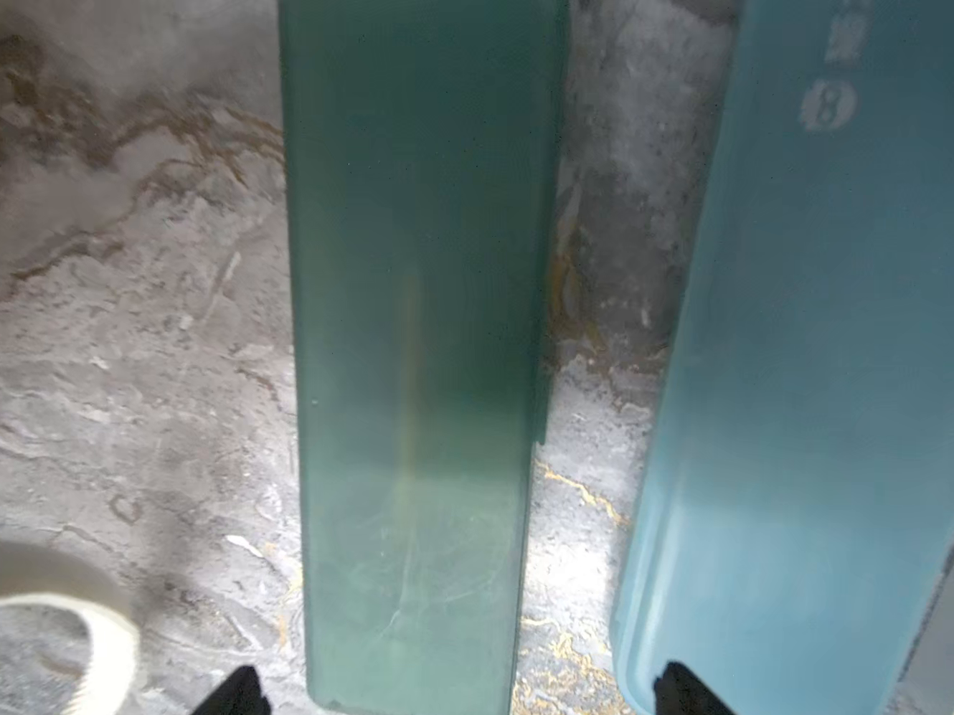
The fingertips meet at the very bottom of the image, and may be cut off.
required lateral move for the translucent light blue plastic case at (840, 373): right
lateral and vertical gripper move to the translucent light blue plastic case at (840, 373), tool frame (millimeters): right: 93, up: 44
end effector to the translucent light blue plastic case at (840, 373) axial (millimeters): 52
